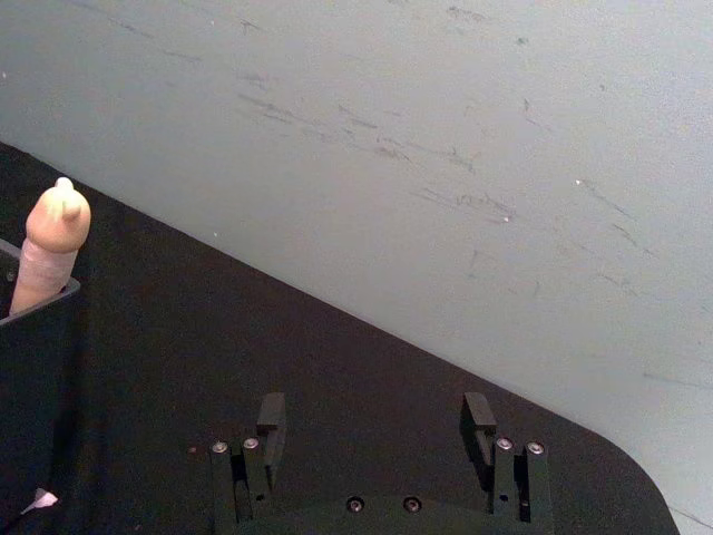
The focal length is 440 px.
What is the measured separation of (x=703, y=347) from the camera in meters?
0.372

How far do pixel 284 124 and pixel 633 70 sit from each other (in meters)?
0.284

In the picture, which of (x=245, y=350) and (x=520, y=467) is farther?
(x=245, y=350)

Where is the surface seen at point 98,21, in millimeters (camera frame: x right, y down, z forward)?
(-249, -240, 423)

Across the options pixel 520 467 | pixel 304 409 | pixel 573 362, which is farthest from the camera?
pixel 573 362

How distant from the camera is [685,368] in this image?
383 millimetres

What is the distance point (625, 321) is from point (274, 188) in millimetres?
344

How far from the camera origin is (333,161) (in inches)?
15.98

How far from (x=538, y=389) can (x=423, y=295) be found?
0.146 meters

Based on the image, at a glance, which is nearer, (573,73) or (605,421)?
(573,73)

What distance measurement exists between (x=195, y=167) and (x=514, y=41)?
0.316 m

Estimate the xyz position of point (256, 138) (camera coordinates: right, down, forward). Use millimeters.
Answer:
(-93, -124, 419)

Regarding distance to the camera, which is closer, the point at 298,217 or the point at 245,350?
the point at 245,350

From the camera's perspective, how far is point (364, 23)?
0.358m

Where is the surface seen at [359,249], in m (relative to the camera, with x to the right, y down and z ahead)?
(0.005, -0.018, 0.429)

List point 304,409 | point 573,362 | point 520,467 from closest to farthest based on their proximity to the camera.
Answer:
point 520,467 < point 304,409 < point 573,362

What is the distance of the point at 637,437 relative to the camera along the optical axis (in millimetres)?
417

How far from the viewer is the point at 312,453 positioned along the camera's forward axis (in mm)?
299

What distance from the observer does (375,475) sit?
0.991 ft

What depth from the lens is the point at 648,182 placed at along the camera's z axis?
0.341 m

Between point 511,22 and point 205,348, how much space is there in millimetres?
342

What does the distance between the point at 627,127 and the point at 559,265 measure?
12.0 centimetres

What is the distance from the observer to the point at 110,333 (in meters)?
0.321
